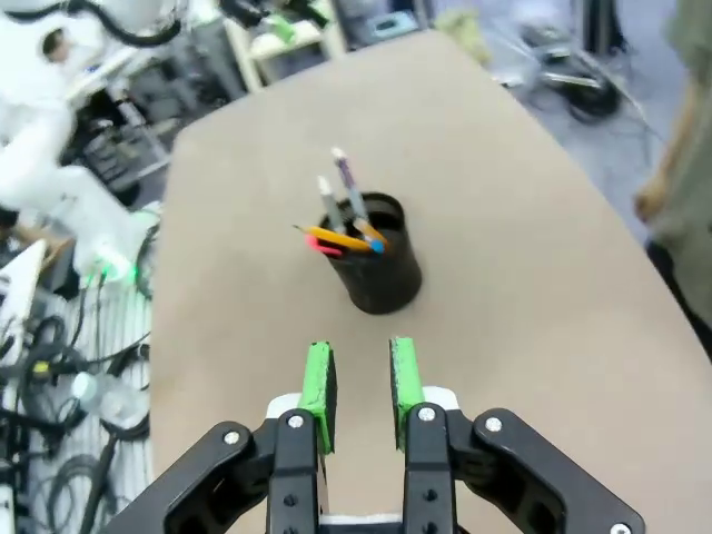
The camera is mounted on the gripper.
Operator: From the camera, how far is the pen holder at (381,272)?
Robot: around 13.5in
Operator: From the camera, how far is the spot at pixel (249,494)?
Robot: around 3.6in
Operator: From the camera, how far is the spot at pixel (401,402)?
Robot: around 4.2in
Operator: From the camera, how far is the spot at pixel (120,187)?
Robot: around 94.6in
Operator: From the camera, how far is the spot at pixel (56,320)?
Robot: around 30.7in
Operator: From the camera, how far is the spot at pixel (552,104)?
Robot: around 69.6in
